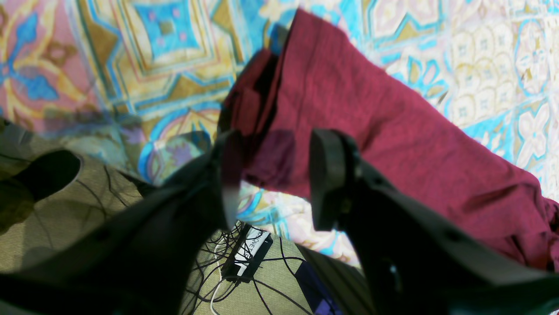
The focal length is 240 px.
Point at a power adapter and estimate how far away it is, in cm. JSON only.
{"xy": [246, 257], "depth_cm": 97.1}
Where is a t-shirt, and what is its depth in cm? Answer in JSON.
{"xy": [370, 109], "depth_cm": 18.1}
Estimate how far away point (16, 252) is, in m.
0.710
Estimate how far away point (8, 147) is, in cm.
63.3
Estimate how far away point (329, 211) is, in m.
0.092
